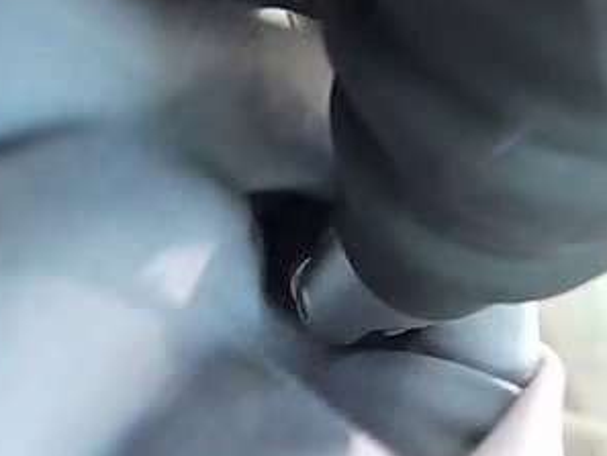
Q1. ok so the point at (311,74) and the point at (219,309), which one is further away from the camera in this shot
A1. The point at (311,74)

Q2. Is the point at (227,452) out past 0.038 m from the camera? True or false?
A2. True

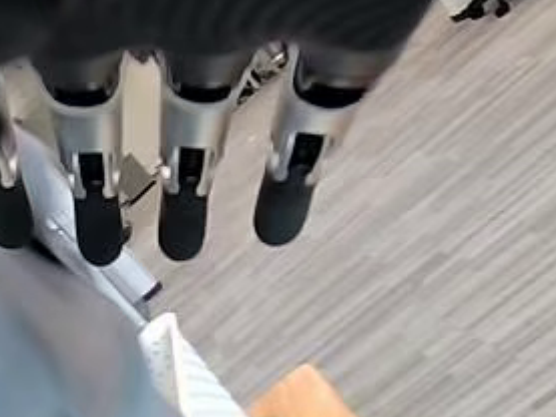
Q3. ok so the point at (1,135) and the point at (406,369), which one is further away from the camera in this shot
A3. The point at (406,369)

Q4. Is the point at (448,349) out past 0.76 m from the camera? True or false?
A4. True

